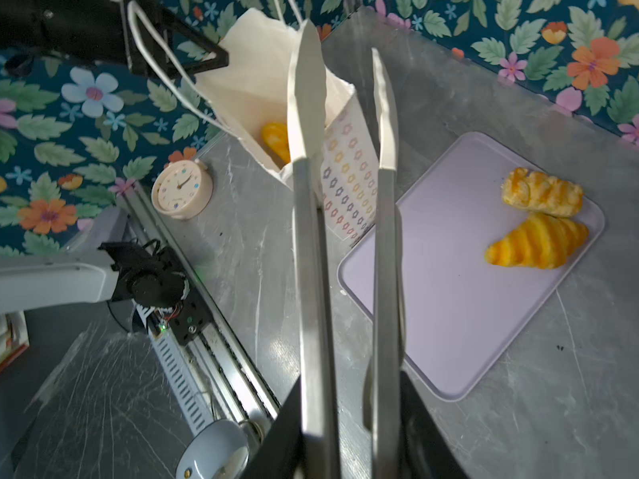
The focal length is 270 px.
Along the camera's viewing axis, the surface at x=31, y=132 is 57 cm out.
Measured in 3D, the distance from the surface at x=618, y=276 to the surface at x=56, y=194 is 106 cm.
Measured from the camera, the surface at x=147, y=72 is 29 cm away.
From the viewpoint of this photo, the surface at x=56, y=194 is 65 cm away.
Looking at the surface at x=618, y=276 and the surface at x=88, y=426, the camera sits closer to the surface at x=618, y=276.
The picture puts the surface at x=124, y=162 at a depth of 69 cm.
